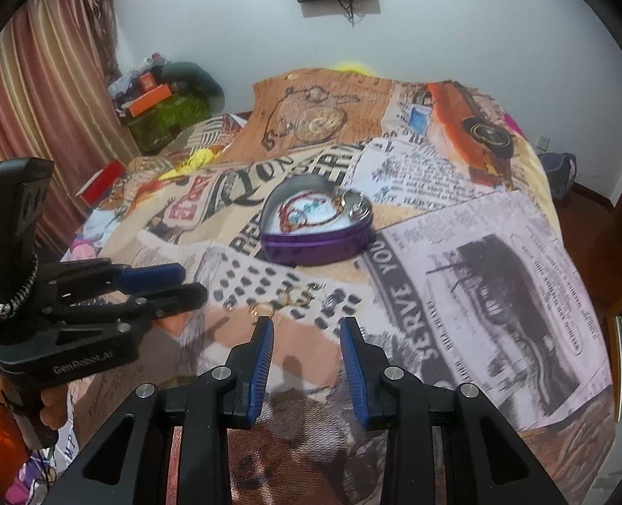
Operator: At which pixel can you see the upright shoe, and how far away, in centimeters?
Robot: Not in the image
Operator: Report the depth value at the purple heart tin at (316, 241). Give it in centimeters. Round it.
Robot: 20 cm
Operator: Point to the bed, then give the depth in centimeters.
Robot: (497, 279), 17 cm
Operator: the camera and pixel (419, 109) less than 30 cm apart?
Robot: No
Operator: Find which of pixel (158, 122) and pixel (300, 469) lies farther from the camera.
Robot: Pixel (158, 122)
